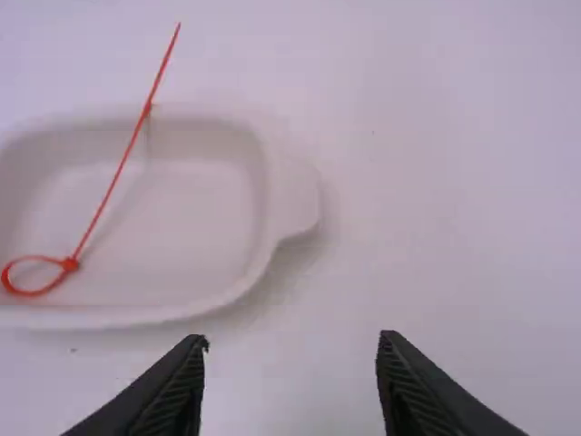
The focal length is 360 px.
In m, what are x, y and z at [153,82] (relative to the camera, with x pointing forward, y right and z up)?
(0.322, -0.126, 0.128)

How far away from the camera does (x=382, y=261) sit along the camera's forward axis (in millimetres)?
228

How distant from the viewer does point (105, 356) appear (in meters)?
0.202

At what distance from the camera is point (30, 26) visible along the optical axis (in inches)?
14.66

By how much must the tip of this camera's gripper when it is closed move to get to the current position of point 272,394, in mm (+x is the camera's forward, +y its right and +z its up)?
(97, -11, -59)

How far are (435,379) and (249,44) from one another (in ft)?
1.145

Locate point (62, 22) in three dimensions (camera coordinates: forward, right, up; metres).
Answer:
(0.375, -0.244, 0.213)

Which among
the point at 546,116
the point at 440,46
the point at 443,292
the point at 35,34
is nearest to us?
the point at 443,292

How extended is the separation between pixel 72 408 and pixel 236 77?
10.79 inches

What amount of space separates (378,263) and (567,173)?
0.163 metres

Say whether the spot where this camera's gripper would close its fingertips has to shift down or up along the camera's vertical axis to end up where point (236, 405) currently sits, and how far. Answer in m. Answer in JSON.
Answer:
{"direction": "down", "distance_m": 0.064}

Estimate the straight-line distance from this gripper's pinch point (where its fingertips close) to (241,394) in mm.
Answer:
117

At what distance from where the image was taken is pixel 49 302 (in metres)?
0.217

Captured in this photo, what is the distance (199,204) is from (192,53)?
0.179 metres

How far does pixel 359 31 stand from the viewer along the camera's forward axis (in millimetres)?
349

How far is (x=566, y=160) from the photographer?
26.3 cm

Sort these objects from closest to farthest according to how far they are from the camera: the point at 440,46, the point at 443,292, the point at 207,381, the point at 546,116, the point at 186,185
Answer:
the point at 207,381
the point at 443,292
the point at 186,185
the point at 546,116
the point at 440,46

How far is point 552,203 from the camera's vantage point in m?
0.245

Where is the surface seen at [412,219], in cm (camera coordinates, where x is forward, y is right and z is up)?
(24.2, 8.2, 0.2)

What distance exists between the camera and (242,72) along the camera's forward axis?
32.5 centimetres

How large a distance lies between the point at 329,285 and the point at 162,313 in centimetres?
9.8

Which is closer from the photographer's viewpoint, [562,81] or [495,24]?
[562,81]

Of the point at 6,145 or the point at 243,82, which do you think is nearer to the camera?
the point at 6,145

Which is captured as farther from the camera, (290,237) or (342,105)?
(342,105)

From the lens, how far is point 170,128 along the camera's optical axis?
251mm

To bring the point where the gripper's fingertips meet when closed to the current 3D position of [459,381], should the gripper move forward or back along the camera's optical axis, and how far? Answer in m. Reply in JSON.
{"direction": "back", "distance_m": 0.029}

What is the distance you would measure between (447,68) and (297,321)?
26.3 centimetres
